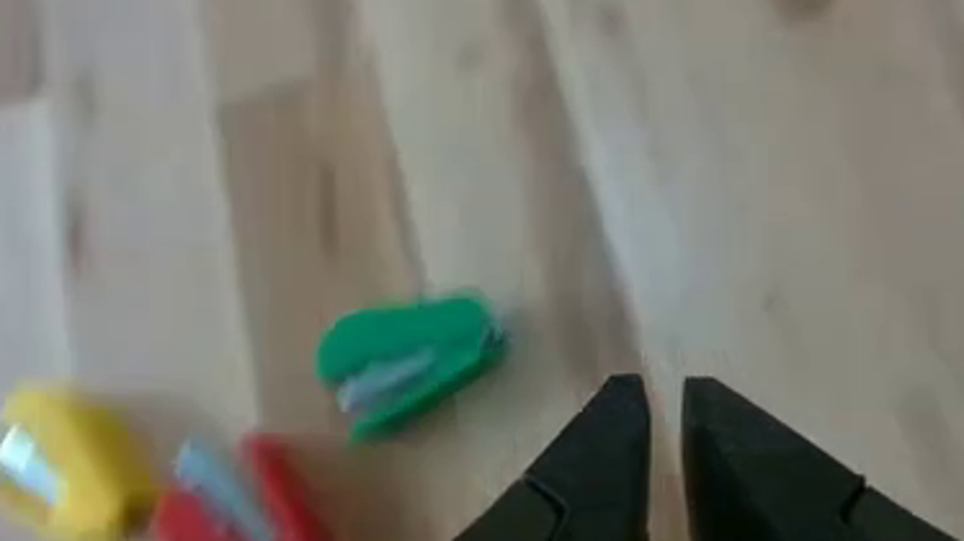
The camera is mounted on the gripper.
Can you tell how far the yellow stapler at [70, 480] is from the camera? 175 mm.
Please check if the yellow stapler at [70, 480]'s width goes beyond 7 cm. No.
